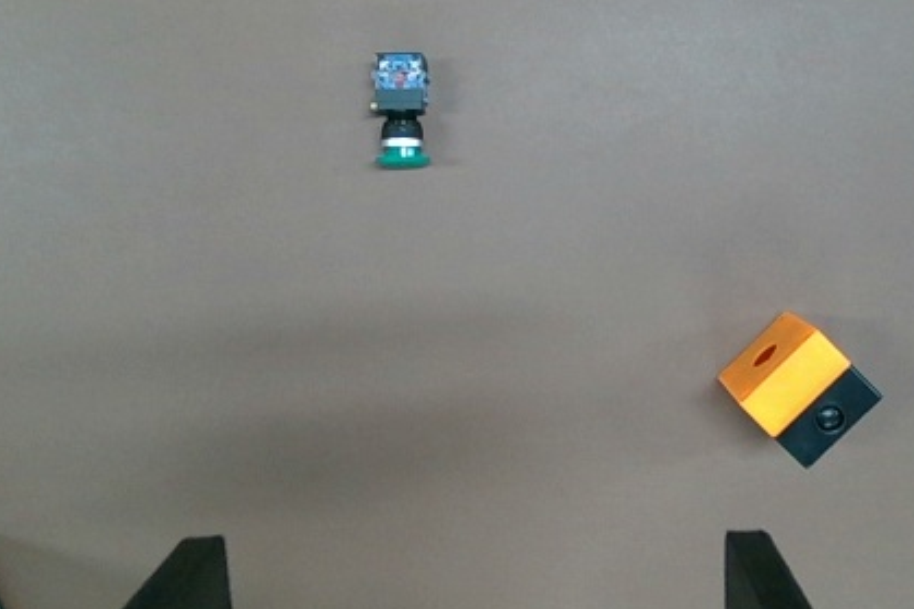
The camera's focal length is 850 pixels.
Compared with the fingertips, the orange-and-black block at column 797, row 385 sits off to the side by 18.9 cm to the right.
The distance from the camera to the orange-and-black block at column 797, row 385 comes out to 55.8 cm.
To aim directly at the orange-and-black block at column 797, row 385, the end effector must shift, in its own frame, down.
